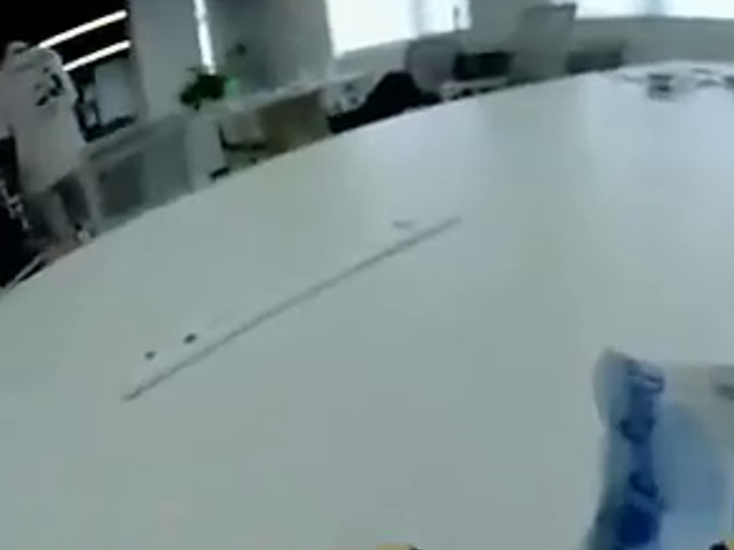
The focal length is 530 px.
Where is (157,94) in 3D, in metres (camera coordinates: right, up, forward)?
(-2.297, 1.826, 5.023)

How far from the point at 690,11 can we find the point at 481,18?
4.394 feet

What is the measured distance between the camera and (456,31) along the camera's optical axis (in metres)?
3.077

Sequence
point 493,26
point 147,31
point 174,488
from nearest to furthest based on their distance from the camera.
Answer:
point 174,488, point 493,26, point 147,31

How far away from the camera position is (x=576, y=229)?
374mm

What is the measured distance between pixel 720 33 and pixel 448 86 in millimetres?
1293

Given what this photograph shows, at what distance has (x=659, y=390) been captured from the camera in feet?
0.558

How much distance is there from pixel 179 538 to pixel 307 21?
195.40 inches

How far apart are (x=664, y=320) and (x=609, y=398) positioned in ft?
0.325

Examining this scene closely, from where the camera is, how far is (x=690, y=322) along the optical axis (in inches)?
9.23

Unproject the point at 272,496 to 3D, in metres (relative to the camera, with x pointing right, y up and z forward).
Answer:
(-0.045, -0.089, 0.211)

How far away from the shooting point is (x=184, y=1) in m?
4.958

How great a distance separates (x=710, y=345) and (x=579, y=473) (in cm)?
10.4

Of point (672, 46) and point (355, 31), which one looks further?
point (355, 31)

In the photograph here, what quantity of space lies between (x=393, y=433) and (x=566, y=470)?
7.9 cm

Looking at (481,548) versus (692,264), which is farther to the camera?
(692,264)

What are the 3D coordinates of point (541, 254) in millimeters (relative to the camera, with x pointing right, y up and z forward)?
(117, 14, 347)

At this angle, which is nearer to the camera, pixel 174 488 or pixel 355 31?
pixel 174 488

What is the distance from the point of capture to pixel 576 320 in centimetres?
26.5

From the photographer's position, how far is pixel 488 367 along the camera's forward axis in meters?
0.249

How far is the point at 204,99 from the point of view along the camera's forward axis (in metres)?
3.296

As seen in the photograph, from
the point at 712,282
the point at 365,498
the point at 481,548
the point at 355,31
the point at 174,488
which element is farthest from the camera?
the point at 355,31

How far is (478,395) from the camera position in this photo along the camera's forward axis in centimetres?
23.3
